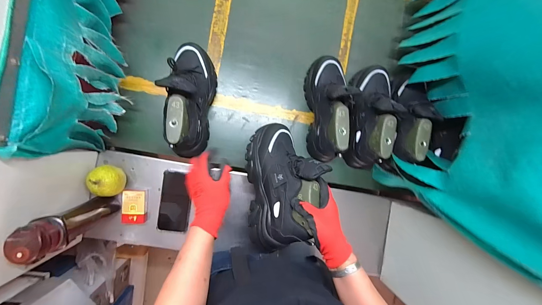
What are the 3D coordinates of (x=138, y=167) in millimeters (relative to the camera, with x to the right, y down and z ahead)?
(-364, 40, 656)

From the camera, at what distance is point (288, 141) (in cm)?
59.9

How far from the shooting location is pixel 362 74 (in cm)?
70.7

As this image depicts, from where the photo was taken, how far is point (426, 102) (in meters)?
0.650

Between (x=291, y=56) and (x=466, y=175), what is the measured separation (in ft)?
1.802

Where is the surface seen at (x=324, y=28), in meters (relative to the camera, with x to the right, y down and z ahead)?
(0.169, -0.392, 0.753)

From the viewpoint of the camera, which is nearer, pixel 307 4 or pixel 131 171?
pixel 131 171

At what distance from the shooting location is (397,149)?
2.232 feet

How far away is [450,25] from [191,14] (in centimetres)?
68.9

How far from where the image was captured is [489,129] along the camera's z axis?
493 millimetres

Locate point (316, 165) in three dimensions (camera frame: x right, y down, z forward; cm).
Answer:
(9.4, 2.8, 49.7)

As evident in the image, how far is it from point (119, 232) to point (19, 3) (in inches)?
20.82

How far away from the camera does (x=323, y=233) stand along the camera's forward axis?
16.96 inches

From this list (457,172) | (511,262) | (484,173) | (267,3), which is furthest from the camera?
(267,3)

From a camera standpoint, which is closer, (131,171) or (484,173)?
(484,173)

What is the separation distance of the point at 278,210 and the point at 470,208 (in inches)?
14.66

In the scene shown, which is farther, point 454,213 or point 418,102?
point 418,102

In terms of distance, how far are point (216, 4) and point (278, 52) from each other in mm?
226

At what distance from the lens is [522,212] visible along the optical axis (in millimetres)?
379

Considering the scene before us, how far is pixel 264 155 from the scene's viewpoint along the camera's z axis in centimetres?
55.2

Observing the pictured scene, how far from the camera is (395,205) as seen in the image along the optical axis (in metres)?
0.712

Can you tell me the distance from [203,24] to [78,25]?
0.329 m

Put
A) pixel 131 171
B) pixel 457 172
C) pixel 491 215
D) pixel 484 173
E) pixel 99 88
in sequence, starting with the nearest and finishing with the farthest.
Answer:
pixel 491 215 < pixel 484 173 < pixel 457 172 < pixel 99 88 < pixel 131 171
